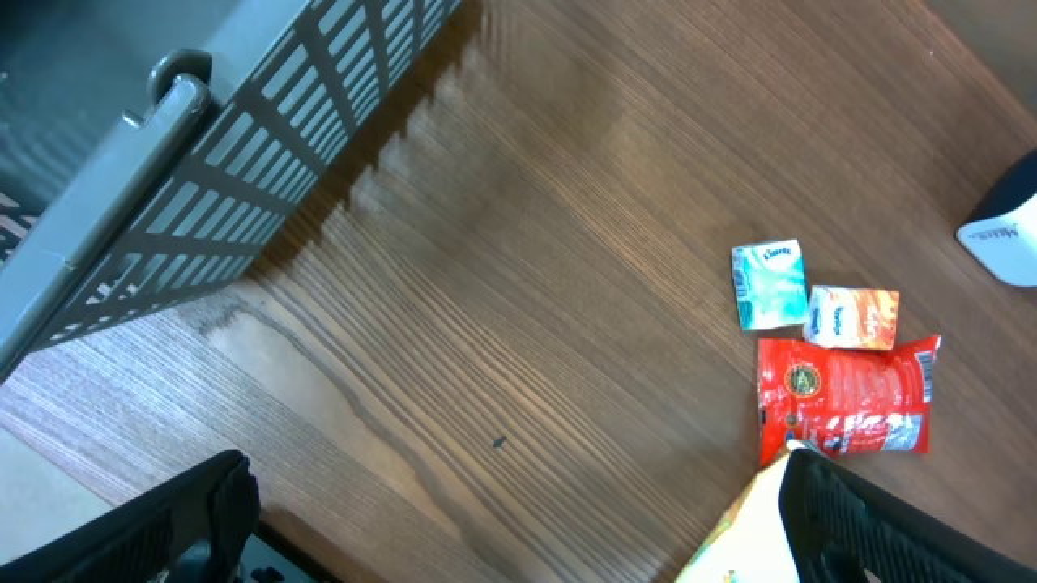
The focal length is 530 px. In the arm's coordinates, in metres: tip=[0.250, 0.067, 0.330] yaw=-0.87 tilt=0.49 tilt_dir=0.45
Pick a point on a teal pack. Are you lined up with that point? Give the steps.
Teal pack: at (768, 274)
Where the gripper would land: (465, 339)
Error right in the picture ~ 0.251 m
Error up in the picture ~ 0.055 m
Picture right, in the arm's axes = (cos(yaw), sin(yaw)) = (cos(-0.87), sin(-0.87)) = (0.645, -0.764)
Picture up, in the arm's axes = (-sin(yaw), cos(yaw)) = (0.764, 0.645)
Move = error right * picture right + error up * picture up = 0.251 * (0.645, -0.764) + 0.055 * (0.764, 0.645) = (0.204, -0.156) m
New position = tip + move = (0.250, 0.067) + (0.204, -0.156) = (0.454, -0.089) m
Length of the move = sqrt(0.204**2 + (-0.156)**2) = 0.257 m
Lined up (within 0.02 m)? 0.257 >= 0.02, so no
